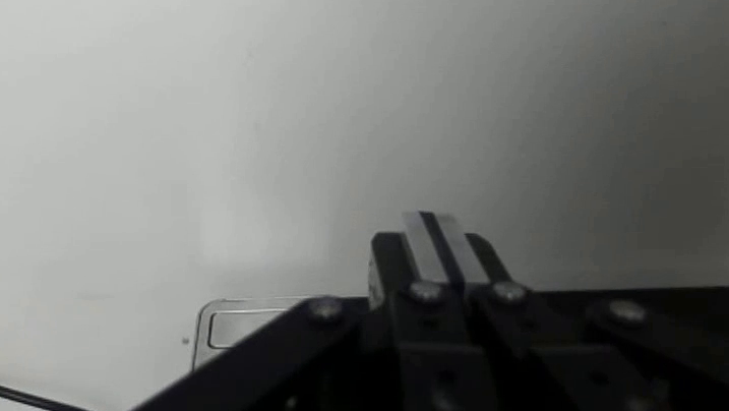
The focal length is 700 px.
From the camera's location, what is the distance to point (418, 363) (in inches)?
3.97

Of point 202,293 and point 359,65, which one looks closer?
point 359,65

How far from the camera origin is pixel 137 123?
13.86 inches

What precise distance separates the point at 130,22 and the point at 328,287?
0.198 meters

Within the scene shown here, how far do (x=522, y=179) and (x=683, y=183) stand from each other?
0.300ft

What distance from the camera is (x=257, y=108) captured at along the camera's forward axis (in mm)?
354

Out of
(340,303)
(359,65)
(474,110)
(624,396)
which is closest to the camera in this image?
(624,396)

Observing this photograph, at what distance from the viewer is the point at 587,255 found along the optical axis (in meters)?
0.436

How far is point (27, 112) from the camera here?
0.341m

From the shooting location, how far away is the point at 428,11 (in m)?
0.335

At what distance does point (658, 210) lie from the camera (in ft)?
1.378

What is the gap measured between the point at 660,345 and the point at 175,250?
327mm

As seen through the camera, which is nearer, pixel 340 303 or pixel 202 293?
pixel 340 303

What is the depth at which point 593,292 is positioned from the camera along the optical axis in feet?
1.429

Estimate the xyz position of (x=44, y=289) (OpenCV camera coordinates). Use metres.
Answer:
(-0.196, 0.051, 0.410)

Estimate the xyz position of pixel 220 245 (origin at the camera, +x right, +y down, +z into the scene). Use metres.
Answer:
(-0.085, 0.024, 0.404)

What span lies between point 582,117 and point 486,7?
0.085 metres

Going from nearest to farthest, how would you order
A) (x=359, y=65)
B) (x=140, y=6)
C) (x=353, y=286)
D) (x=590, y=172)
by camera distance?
(x=140, y=6)
(x=359, y=65)
(x=590, y=172)
(x=353, y=286)

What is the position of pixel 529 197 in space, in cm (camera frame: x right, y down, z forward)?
(9.2, -0.5, 40.6)

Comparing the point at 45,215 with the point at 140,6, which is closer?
the point at 140,6

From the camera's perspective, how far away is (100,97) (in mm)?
340

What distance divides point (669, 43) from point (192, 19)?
23.5 centimetres

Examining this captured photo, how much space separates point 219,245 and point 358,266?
85 mm
